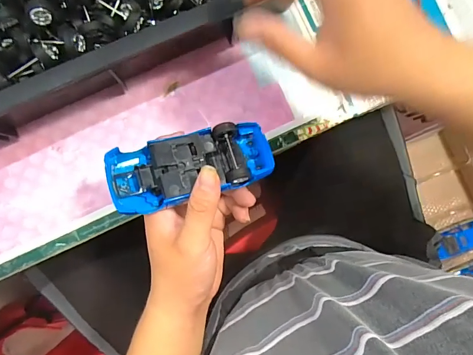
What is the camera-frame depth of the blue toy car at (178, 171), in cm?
29.2
